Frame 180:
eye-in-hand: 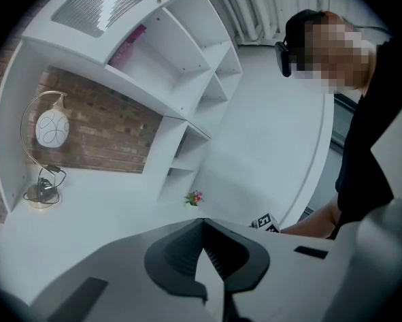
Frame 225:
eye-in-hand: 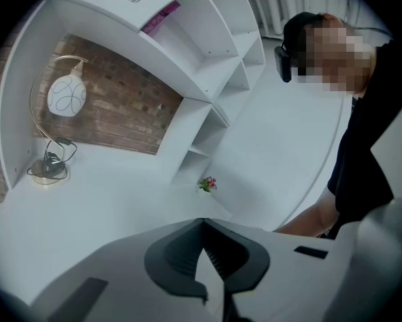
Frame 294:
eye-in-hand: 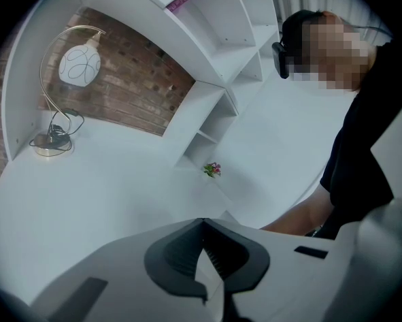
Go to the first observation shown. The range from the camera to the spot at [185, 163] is 78.9 cm.
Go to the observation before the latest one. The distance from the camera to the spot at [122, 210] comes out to 28.6 cm.
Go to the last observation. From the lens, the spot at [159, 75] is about 47.5 cm away.
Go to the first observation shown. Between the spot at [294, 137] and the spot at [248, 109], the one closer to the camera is the spot at [294, 137].
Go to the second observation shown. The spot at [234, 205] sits 80.9 cm from the camera.
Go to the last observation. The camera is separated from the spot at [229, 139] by 90.9 cm.
